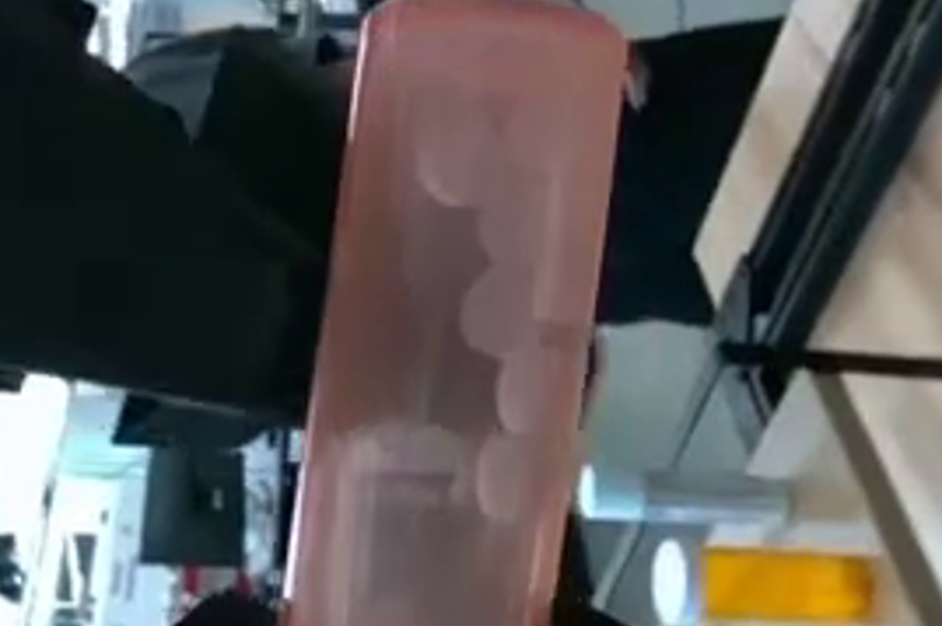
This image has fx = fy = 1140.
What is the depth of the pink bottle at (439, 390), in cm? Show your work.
Real size ≈ 2.3 cm
Opposite edges: (313, 376), (581, 407)
Size in pixels = √((581 − 313)² + (407 − 376)²) = 270 px
Depth = focal length × real size / size in pixels = 1140 × 2.3 / 270 = 9.7 cm
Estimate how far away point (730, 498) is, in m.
0.413
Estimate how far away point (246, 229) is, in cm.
9.8
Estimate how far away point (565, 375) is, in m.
0.094
